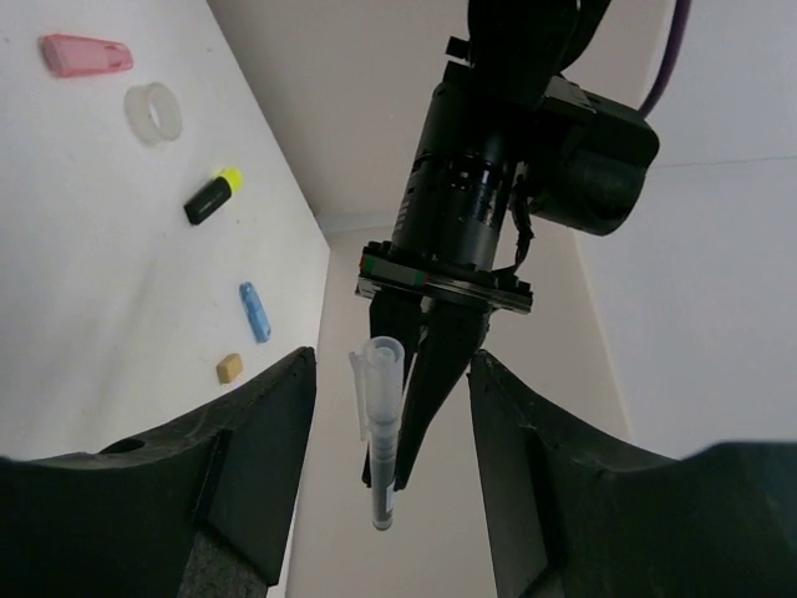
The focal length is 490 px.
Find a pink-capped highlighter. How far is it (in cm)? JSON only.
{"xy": [70, 55], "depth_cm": 34.7}
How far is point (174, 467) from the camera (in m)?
0.063
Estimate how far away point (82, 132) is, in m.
0.366
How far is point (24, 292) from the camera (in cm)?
31.2
